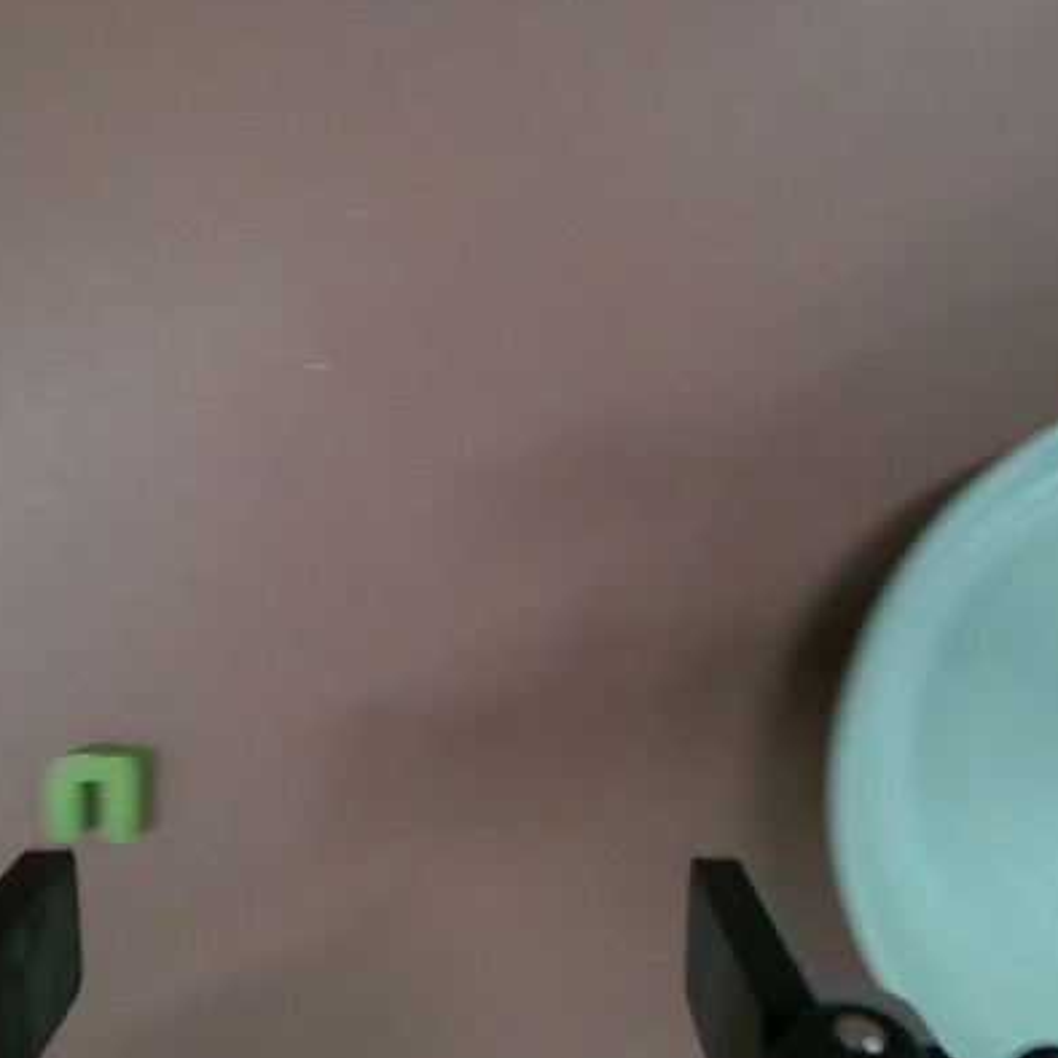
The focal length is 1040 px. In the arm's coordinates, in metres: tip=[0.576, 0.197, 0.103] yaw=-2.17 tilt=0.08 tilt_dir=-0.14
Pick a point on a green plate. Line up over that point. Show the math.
Green plate: pixel (994, 742)
Where the gripper would land: (429, 711)
Error right in the picture ≈ 0.145 m
Error up in the picture ≈ -0.009 m
Picture right, in the arm's axes = (cos(yaw), sin(yaw)) = (cos(-2.17), sin(-2.17)) = (-0.564, -0.826)
Picture up, in the arm's axes = (-sin(yaw), cos(yaw)) = (0.826, -0.564)
Move = error right × picture right + error up × picture up = 0.145 × (-0.564, -0.826) + (-0.009) × (0.826, -0.564) = (-0.089, -0.115) m
New position = tip + move = (0.576, 0.197) + (-0.089, -0.115) = (0.487, 0.082) m
Length of the move = √((-0.089)² + (-0.115)²) = 0.145 m
Lined up to begin with (within 0.02 m)? 0.145 ≥ 0.02, so no
